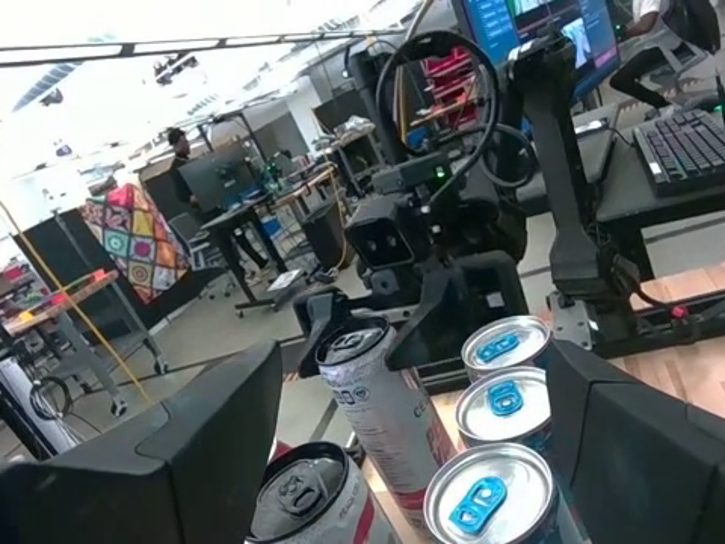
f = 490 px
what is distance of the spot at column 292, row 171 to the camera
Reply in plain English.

Looks like 17.4 ft.

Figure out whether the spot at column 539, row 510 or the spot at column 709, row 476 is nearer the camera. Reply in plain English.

Closer: the spot at column 709, row 476

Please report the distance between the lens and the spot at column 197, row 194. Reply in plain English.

I'd say 13.6 ft.

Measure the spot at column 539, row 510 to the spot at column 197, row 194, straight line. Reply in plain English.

My estimate is 14.1 ft.

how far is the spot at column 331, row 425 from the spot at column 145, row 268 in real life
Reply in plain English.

Around 12.9 ft, point to point.

